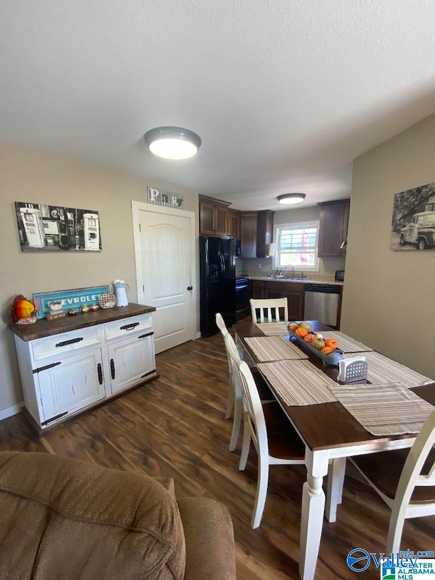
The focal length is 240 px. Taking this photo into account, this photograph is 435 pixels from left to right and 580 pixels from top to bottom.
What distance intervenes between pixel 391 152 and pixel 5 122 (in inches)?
118

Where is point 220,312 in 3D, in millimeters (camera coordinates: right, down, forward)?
(54, 399, 4195)

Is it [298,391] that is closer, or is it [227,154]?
[298,391]

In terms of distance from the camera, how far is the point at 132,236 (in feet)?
9.50

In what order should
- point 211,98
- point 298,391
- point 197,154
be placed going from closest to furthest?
point 298,391 → point 211,98 → point 197,154

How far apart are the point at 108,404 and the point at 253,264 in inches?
171

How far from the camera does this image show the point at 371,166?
2.23 meters

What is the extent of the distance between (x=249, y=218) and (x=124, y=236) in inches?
123

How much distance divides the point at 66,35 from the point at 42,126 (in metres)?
0.93

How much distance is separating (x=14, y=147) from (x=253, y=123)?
1.99 metres

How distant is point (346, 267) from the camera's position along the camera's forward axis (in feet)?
8.55

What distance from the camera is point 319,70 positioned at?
49.1 inches

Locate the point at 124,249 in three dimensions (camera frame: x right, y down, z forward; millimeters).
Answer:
(-1115, -482, 2836)

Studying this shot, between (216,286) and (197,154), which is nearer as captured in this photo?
(197,154)

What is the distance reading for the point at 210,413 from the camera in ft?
6.95

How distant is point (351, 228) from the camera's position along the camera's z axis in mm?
2531

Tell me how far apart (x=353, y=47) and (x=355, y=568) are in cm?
242

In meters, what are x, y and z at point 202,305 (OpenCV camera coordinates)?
(-0.24, 0.26, 3.92)

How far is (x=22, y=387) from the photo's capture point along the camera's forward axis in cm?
217

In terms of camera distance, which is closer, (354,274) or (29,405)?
(29,405)

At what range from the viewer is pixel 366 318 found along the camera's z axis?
7.72ft

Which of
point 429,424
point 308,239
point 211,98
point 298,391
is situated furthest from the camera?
point 308,239

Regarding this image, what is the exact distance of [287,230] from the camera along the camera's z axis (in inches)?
203
